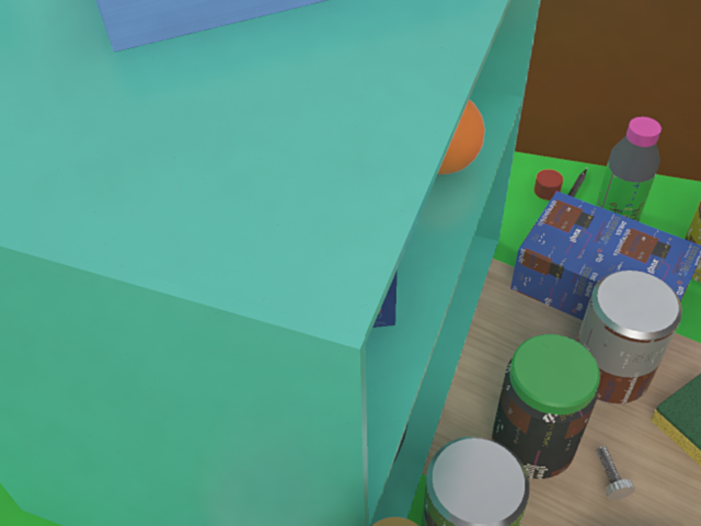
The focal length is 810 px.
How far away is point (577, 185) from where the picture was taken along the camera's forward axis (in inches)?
36.24

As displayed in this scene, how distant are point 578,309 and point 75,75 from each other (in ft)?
1.77

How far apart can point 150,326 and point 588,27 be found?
812mm

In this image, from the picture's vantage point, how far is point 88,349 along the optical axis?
40.6 centimetres

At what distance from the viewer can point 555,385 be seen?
617mm

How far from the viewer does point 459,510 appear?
56.6 cm

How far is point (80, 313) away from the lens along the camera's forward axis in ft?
1.25

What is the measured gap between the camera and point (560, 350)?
63.8 centimetres

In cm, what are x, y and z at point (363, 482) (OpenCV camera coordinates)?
(0.6, 11.1, 40.8)

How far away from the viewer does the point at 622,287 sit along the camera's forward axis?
2.270ft

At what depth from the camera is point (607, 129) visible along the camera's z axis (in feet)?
3.63

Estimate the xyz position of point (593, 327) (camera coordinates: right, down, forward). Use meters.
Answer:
(0.208, 0.055, 0.692)

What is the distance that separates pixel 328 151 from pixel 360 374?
12.0 cm

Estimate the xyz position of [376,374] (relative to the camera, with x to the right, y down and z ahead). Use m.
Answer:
(0.017, 0.074, 0.537)

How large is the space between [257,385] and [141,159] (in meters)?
0.13

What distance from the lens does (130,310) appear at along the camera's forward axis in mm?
361
